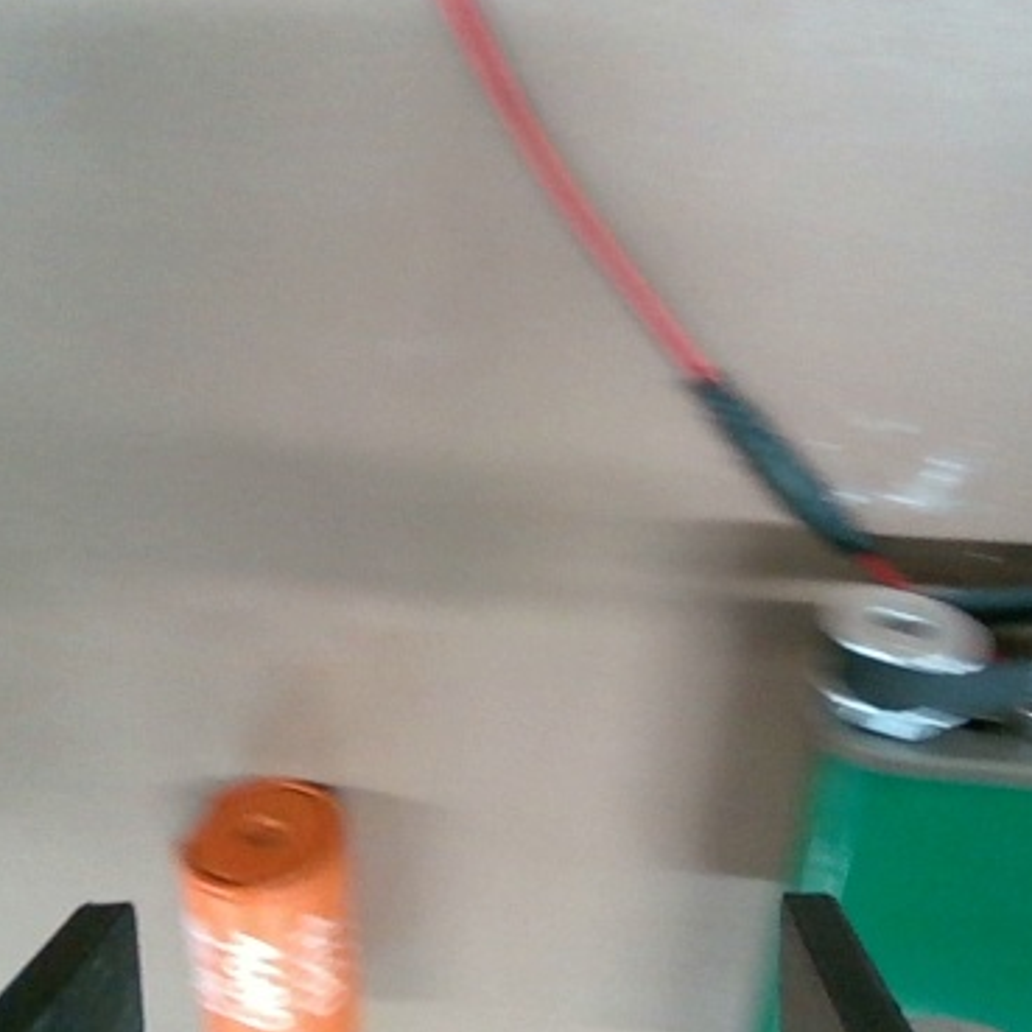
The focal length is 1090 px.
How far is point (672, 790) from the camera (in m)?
0.308
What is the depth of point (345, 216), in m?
0.242
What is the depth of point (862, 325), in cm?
24.6
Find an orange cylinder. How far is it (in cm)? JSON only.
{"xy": [267, 871], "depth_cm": 28.5}
